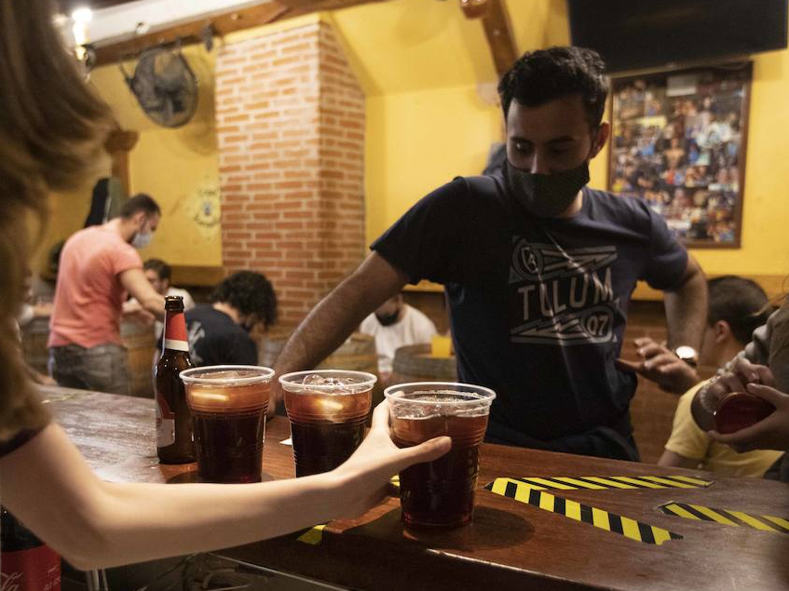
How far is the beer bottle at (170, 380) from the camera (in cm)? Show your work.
Edge pixels: (168, 295), (175, 465)
Actual span ≈ 32.6 cm
Span in pixels = sqrt((175 - 168)^2 + (465 - 295)^2) = 170 px
Focal length ≈ 760 px
Distance from the camera = focal length * actual span / span in pixels = 760 * 32.6 / 170 = 145.7 cm
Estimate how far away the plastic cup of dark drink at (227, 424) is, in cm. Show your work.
Edge pixels: (227, 365), (227, 483)
Actual span ≈ 19.6 cm
Span in pixels = 483 - 365 = 118 px
Distance from the camera = focal length * actual span / span in pixels = 760 * 19.6 / 118 = 126.2 cm
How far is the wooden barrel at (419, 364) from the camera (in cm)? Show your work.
Edge pixels: (391, 366), (455, 363)
Actual span ≈ 32.5 cm
Span in pixels = sqrt((455 - 391)^2 + (366 - 363)^2) = 64 px
Distance from the camera = focal length * actual span / span in pixels = 760 * 32.5 / 64 = 385.9 cm
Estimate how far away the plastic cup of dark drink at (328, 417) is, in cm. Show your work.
Edge pixels: (327, 370), (327, 472)
Actual span ≈ 16.2 cm
Span in pixels = 472 - 370 = 102 px
Distance from the camera = focal length * actual span / span in pixels = 760 * 16.2 / 102 = 120.7 cm
